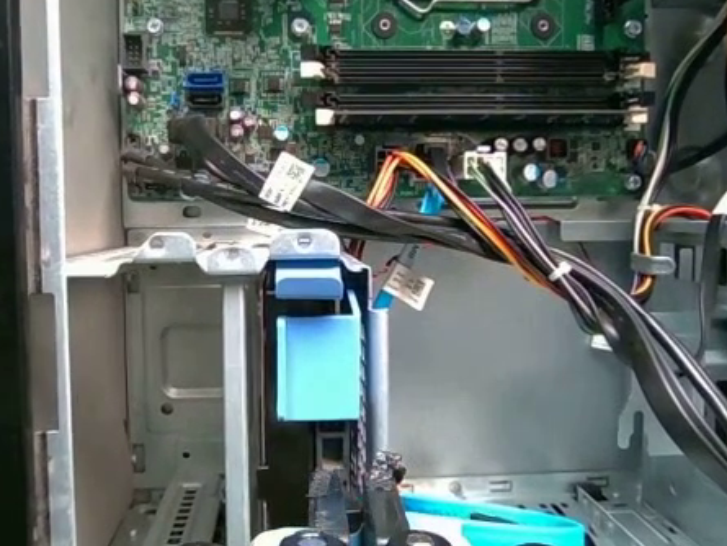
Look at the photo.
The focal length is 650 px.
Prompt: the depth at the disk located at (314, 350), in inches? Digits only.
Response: 6.4

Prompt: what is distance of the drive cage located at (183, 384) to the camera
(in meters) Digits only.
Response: 0.310

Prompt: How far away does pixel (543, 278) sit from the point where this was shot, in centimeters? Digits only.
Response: 25.9

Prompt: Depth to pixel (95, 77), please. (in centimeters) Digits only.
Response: 24.8

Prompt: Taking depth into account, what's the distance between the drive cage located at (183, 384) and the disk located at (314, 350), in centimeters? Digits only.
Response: 17.0

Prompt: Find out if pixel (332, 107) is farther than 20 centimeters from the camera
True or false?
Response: True

